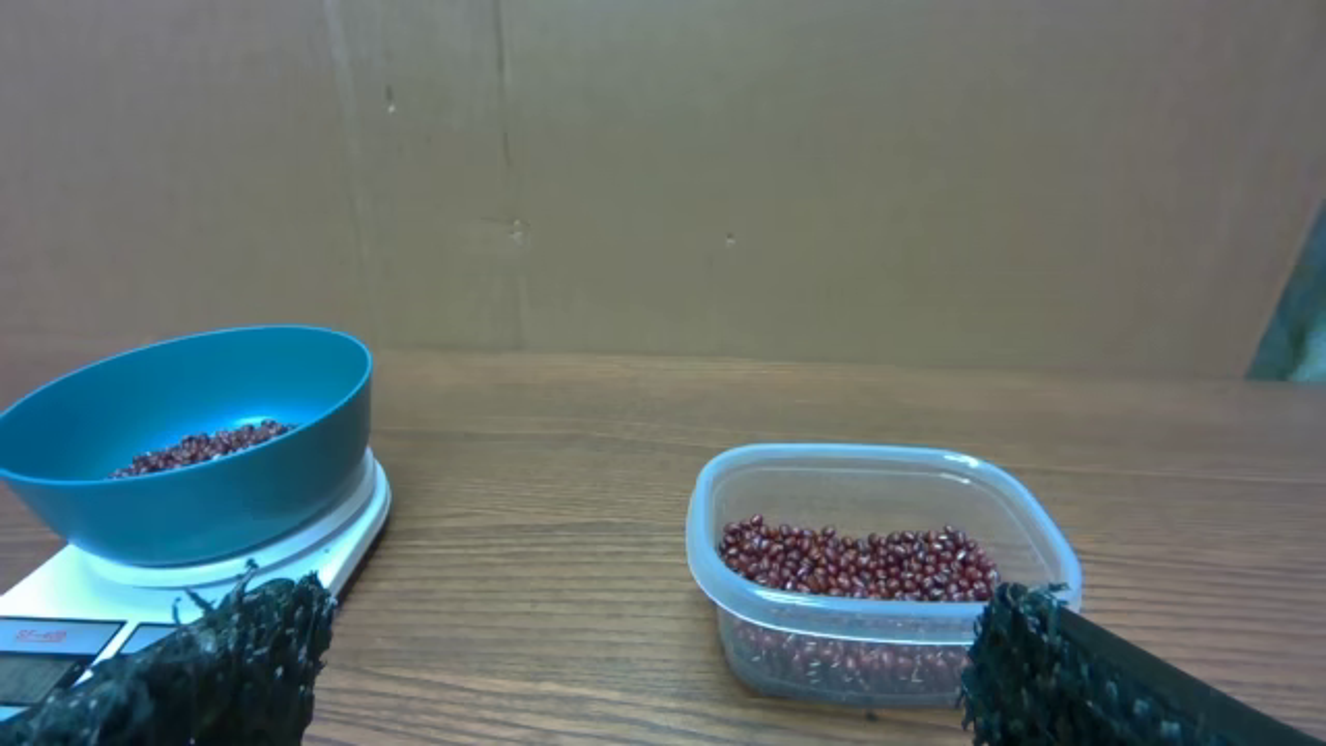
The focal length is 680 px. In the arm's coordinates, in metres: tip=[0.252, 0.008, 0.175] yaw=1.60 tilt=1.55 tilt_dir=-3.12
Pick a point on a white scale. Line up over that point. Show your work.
White scale: pixel (90, 610)
Where the gripper would land: below the image
Offset right in the image ≈ -0.266 m
Offset up in the image ≈ 0.163 m
Image right, in the arm's axes = (cos(yaw), sin(yaw)) = (cos(1.60), sin(1.60)) = (-0.029, 1.000)
Image up, in the arm's axes = (-sin(yaw), cos(yaw)) = (-1.000, -0.029)
Move = offset right × image right + offset up × image up = -0.266 × (-0.029, 1.000) + 0.163 × (-1.000, -0.029) = (-0.155, -0.271) m
New position = tip + move = (0.252, 0.008) + (-0.155, -0.271) = (0.097, -0.263) m
Distance to move = √((-0.155)² + (-0.271)²) = 0.312 m
Lined up before the move (within 0.02 m)? 0.312 ≥ 0.02, so no
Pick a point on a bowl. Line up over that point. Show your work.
Bowl: pixel (222, 380)
Where the gripper would land: below the image
Offset right in the image ≈ -0.269 m
Offset up in the image ≈ 0.299 m
Image right, in the arm's axes = (cos(yaw), sin(yaw)) = (cos(1.60), sin(1.60)) = (-0.029, 1.000)
Image up, in the arm's axes = (-sin(yaw), cos(yaw)) = (-1.000, -0.029)
Move = offset right × image right + offset up × image up = -0.269 × (-0.029, 1.000) + 0.299 × (-1.000, -0.029) = (-0.291, -0.278) m
New position = tip + move = (0.252, 0.008) + (-0.291, -0.278) = (-0.039, -0.270) m
Distance to move = √((-0.291)² + (-0.278)²) = 0.402 m
Lined up before the move (within 0.02 m)? 0.402 ≥ 0.02, so no
